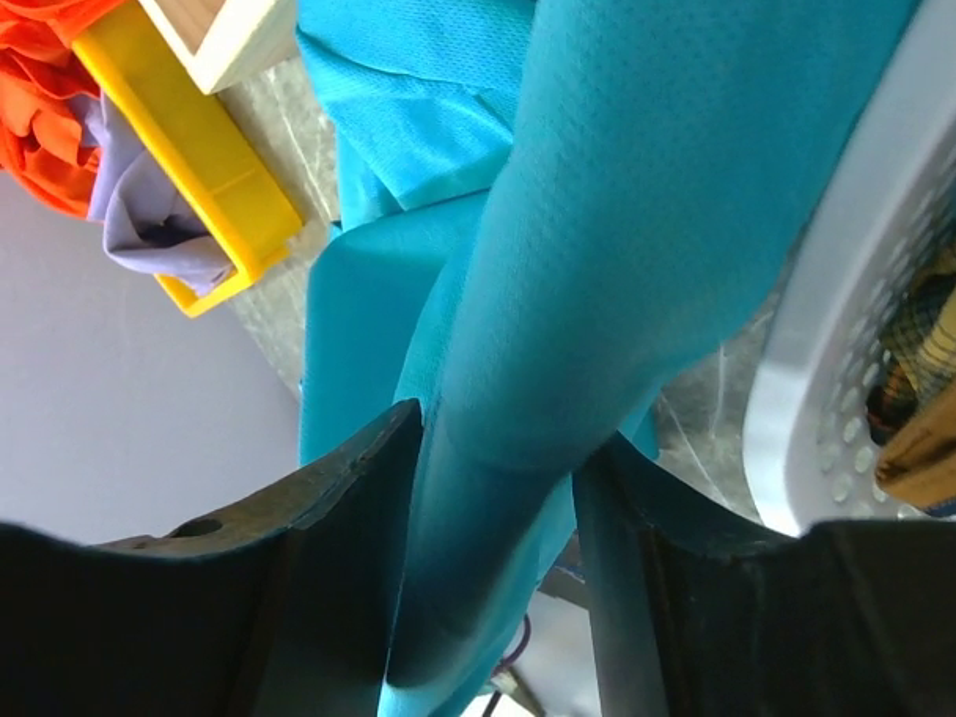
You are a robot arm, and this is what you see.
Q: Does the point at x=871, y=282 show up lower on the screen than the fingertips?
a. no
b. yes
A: a. no
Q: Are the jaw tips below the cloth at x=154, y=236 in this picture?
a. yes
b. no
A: a. yes
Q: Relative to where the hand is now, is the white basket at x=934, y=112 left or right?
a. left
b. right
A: b. right
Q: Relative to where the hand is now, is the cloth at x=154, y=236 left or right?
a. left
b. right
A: a. left
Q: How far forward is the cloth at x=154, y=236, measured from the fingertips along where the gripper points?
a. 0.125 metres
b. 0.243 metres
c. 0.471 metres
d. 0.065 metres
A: b. 0.243 metres
